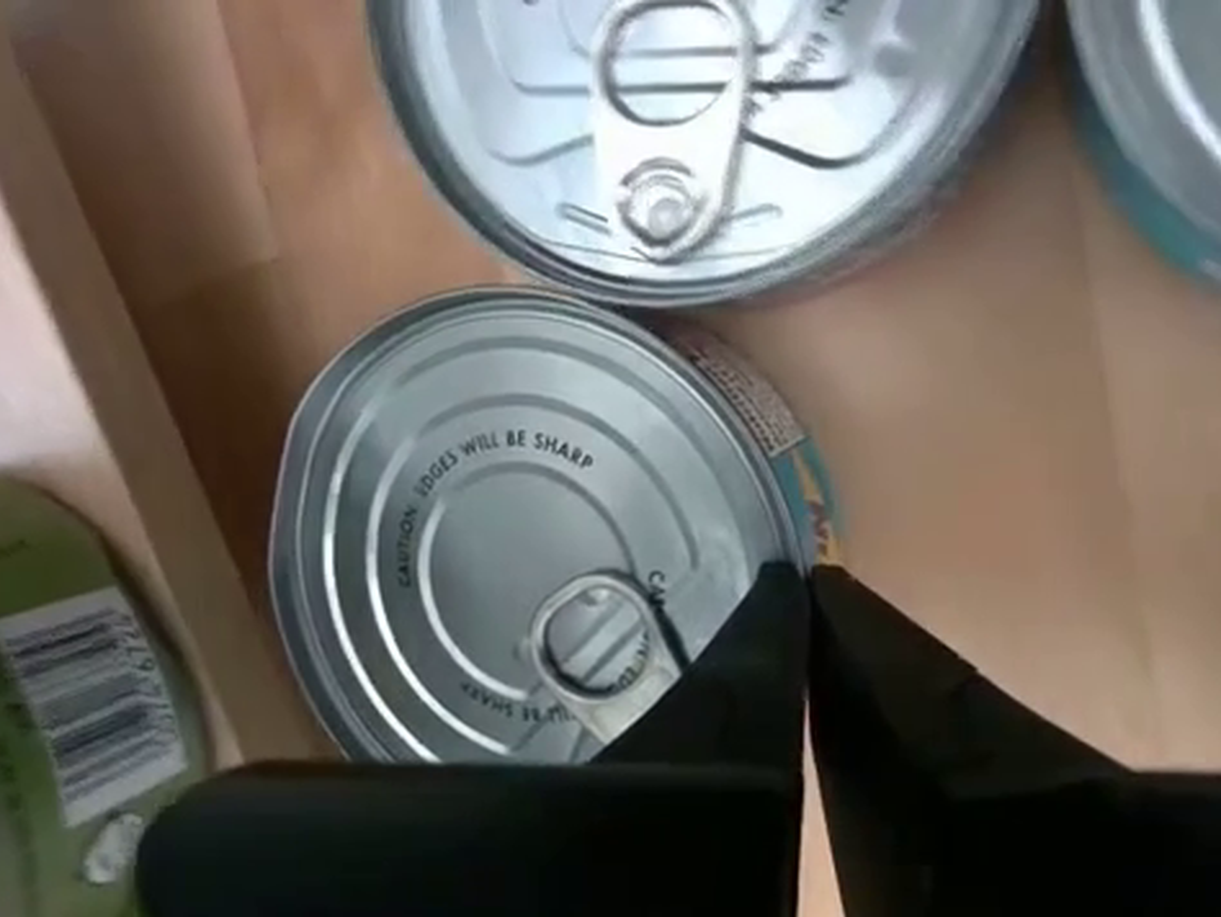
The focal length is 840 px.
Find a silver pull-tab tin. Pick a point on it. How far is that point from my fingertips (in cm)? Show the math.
Where the fingertips would meet: pixel (795, 616), depth ≈ 11.0 cm
Silver pull-tab tin: pixel (668, 163), depth ≈ 10.4 cm
Forward = object depth - fingertip depth = 10.4 - 11.0 = -0.6 cm
Right of the fingertips ≈ -1.6 cm
Down from the fingertips ≈ -5.8 cm
Total distance = sqrt(forward^2 + right^2 + down^2) = sqrt((-0.6)^2 + (-1.6)^2 + (-5.8)^2) = 6.0 cm
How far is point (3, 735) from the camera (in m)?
0.10
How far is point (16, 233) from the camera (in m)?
0.12
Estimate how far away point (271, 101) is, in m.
0.16
